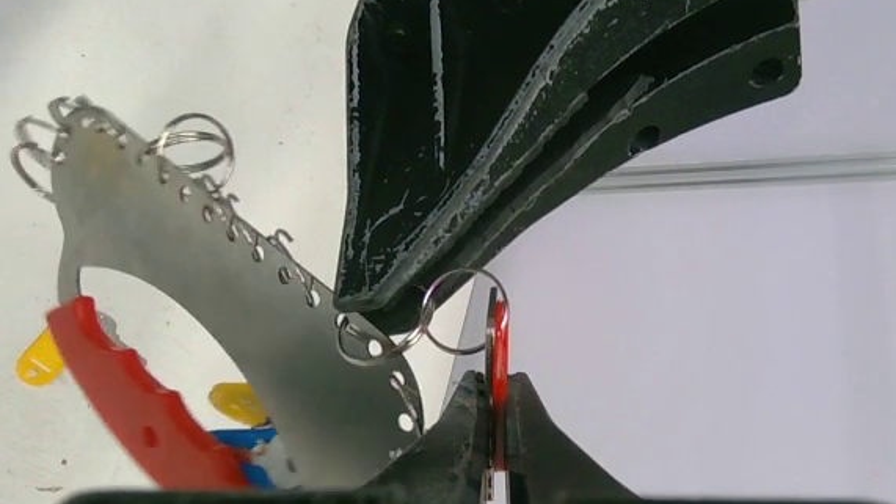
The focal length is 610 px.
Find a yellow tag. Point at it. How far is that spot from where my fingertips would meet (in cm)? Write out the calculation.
Where the fingertips would meet: at (498, 386), depth ≈ 14.9 cm
Yellow tag: at (40, 365), depth ≈ 35.4 cm
Forward = object depth − fingertip depth = 35.4 − 14.9 = 20.5 cm
Right of the fingertips ≈ -27.0 cm
Down from the fingertips ≈ 1.2 cm
Straight-line distance = √(forward² + right² + down²) = √(20.5² + (-27.0)² + 1.2²) = 33.9 cm
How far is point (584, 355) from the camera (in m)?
0.858
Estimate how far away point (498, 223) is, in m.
0.140
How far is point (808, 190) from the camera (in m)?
0.879
